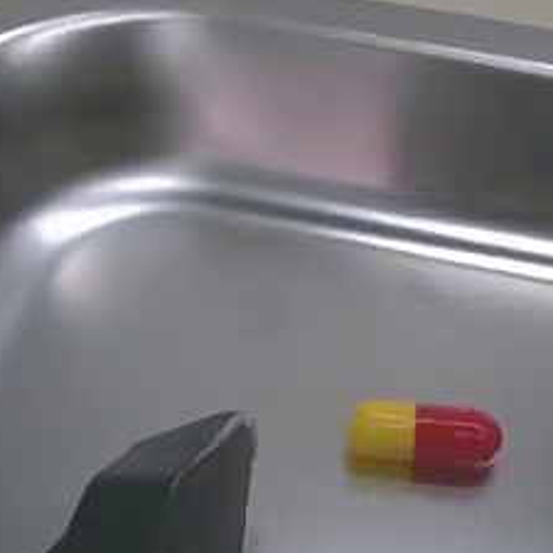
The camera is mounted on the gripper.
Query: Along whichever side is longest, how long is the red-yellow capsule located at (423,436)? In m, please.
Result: 0.018 m
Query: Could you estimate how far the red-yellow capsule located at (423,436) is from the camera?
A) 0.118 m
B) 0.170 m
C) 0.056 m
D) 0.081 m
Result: A)
